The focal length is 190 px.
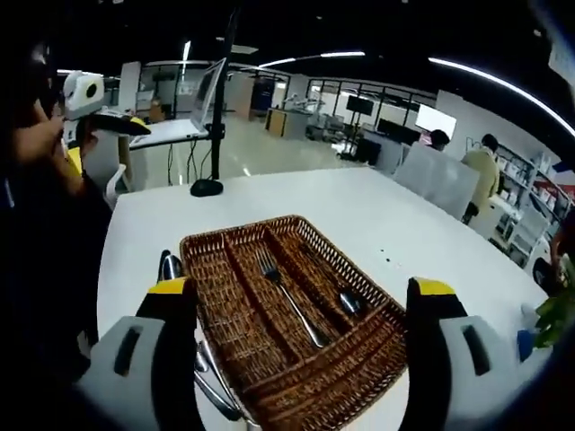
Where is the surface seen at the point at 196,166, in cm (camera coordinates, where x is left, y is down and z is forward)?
(162.1, -53.2, 269.8)

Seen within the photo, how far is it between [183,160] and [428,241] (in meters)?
3.46

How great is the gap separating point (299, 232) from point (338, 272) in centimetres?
12.5

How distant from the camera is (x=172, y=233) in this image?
0.34 metres

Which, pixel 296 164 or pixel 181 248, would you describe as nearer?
pixel 181 248

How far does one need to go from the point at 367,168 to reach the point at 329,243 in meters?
0.84

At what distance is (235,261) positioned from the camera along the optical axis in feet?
0.91

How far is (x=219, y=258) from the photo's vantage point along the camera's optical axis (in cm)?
31.6

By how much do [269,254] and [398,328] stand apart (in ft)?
0.88

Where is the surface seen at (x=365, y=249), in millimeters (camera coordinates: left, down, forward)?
(-156, 115, 412)

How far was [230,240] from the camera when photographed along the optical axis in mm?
335

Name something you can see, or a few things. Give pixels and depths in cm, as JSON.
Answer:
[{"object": "fork", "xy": [286, 296], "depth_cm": 27.0}, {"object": "stand", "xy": [216, 136], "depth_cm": 68.9}, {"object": "spoon", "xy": [349, 303], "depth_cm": 26.7}, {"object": "tray", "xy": [225, 260], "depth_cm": 31.4}]

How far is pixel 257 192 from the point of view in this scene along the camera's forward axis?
1.870 feet

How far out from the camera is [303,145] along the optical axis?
4910mm

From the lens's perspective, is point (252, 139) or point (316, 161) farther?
point (252, 139)

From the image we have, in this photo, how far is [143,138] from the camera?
43.7 cm

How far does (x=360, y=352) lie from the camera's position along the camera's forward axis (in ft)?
0.63

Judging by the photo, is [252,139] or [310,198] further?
[252,139]
